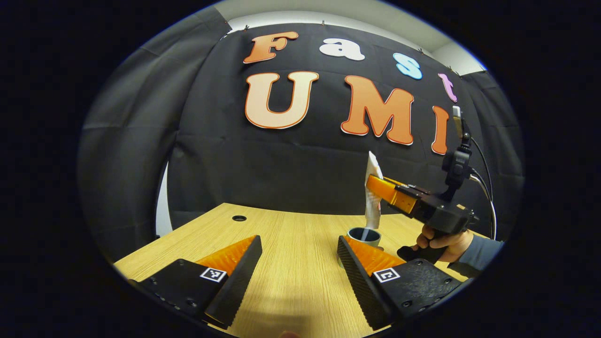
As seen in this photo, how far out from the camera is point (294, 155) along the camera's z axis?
628mm

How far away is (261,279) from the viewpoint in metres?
0.232

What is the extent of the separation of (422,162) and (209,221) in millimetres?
1058

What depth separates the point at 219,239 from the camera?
36.1 centimetres

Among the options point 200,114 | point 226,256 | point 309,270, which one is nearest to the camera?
point 226,256

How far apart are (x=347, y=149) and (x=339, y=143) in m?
0.047

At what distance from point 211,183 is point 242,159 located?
0.203 m

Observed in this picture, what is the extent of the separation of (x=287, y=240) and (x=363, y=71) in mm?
909

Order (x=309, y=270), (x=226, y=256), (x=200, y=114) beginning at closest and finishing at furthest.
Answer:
(x=226, y=256), (x=309, y=270), (x=200, y=114)

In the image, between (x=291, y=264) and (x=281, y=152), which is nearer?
(x=291, y=264)

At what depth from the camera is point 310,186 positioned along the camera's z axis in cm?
65.0

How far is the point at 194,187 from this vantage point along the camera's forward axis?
57.7 centimetres

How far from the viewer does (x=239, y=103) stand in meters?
0.595

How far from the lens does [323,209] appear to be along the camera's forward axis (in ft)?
2.181

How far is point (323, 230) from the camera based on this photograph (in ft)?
1.697

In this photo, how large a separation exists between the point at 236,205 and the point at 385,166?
738 millimetres

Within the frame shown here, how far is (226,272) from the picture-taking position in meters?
0.066

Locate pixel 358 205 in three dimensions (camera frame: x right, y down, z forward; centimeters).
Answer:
(28.2, 18.1, 66.0)

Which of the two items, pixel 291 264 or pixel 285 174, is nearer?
pixel 291 264

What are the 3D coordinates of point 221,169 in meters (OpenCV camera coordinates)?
(-0.359, -0.014, 0.627)

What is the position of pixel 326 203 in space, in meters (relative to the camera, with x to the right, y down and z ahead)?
(0.119, 0.161, 0.661)

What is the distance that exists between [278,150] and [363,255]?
22.58 inches

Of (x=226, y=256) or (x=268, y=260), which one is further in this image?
(x=268, y=260)
